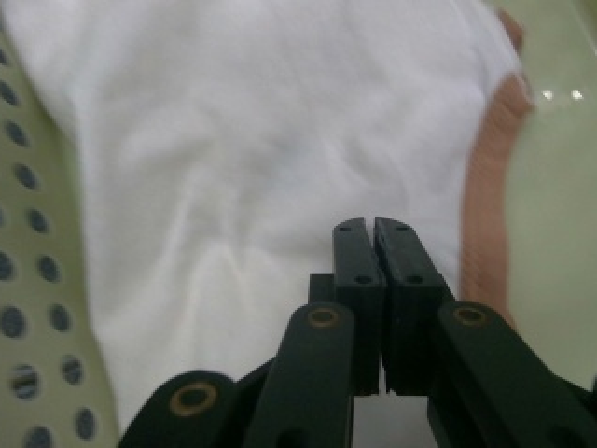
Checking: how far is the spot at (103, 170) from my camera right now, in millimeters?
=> 125 millimeters
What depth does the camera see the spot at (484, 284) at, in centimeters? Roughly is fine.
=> 11 centimeters
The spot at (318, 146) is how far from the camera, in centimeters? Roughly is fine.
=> 13 centimeters
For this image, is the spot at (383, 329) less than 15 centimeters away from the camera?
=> yes
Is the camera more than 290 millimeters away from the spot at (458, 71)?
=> no
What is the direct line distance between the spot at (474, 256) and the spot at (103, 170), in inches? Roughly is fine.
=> 4 inches
